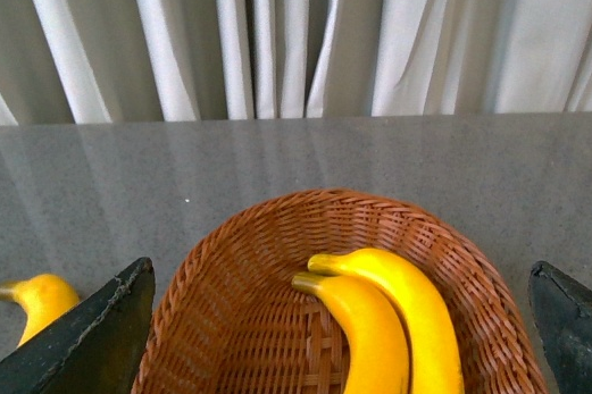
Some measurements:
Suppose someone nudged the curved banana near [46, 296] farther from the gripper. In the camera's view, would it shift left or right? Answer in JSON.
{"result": "left"}
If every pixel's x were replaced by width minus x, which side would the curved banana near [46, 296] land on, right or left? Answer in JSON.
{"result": "right"}
